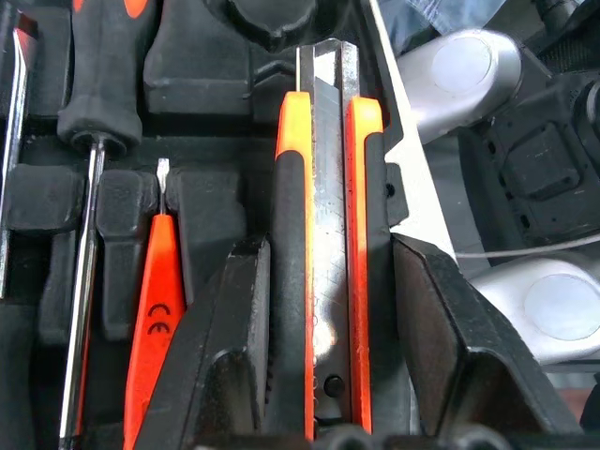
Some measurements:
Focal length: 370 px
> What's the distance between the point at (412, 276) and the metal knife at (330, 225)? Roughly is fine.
3cm
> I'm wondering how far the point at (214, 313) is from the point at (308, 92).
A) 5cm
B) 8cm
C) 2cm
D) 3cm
B
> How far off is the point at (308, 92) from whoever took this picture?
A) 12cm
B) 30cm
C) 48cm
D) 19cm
A
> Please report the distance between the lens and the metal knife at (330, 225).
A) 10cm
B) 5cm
A
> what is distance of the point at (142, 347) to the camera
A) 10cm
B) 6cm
A
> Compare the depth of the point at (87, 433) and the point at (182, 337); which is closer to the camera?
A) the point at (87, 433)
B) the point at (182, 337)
B
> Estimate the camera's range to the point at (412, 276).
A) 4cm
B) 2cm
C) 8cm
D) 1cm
C
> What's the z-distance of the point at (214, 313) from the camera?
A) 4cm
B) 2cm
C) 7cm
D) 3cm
C
